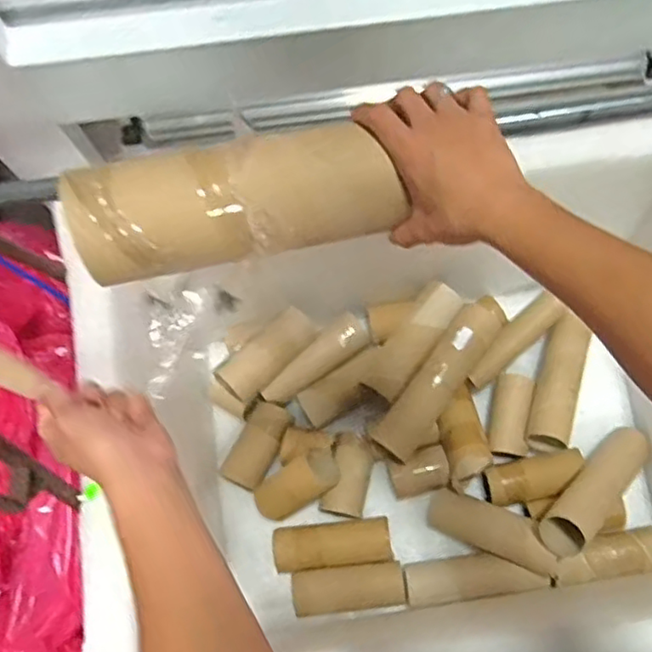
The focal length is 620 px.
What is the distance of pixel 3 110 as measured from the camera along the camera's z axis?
2.796ft

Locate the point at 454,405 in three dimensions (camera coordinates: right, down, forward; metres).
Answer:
(0.246, 0.161, 1.127)

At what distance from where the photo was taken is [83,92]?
89.9 cm

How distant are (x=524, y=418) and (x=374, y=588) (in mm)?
423

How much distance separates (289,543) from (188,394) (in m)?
0.338

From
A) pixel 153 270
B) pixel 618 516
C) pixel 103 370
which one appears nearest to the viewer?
pixel 153 270

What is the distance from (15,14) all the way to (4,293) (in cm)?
59.2

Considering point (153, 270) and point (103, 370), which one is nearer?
point (153, 270)

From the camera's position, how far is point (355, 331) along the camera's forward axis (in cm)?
122.6

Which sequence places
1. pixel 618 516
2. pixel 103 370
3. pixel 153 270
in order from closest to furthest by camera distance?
pixel 153 270
pixel 103 370
pixel 618 516

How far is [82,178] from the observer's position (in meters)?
0.464

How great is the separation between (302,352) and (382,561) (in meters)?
0.426

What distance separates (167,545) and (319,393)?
2.636 feet

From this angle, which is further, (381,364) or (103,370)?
(381,364)

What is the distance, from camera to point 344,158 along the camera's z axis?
0.469 m

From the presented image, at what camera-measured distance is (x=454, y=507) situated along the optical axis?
3.570ft

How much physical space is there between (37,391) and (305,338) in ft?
2.519

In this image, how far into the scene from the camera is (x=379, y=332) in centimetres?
122.4

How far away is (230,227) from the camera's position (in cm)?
45.7

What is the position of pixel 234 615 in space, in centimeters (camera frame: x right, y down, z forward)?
(-5.3, 17.5, 35.4)

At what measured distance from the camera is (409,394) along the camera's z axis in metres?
1.122

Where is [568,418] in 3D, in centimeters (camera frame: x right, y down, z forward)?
(44.6, 17.7, 106.5)
